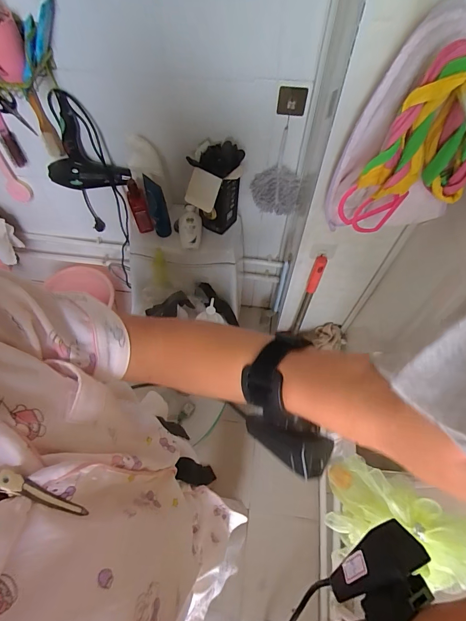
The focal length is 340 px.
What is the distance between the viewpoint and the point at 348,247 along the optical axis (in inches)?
33.88

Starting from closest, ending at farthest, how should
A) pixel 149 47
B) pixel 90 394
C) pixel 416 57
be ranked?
1. pixel 90 394
2. pixel 416 57
3. pixel 149 47

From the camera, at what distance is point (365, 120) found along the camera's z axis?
1.714 feet

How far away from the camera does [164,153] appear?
1005mm

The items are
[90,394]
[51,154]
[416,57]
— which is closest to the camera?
[90,394]

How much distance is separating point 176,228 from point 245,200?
0.855 ft

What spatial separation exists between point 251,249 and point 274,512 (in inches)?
38.90

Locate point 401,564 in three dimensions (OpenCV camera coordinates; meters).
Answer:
(0.104, 0.158, 0.213)

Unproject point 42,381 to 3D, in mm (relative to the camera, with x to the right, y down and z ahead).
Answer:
(-134, 50, 235)

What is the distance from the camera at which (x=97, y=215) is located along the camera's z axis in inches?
47.54

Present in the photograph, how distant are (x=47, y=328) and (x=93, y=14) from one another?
834 mm

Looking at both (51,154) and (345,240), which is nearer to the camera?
(345,240)

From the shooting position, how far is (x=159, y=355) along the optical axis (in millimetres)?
306

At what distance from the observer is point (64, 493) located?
0.219 m

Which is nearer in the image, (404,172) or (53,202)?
(404,172)

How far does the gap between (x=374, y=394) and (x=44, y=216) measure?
1.339m

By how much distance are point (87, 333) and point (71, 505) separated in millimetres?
124

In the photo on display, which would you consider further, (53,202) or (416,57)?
(53,202)

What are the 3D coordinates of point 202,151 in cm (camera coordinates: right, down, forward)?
(-7.7, -40.0, 87.2)

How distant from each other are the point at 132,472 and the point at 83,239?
1.208 meters

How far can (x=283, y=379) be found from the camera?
0.767 ft

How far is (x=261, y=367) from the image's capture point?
9.80 inches

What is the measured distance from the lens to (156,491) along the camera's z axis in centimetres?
34.6
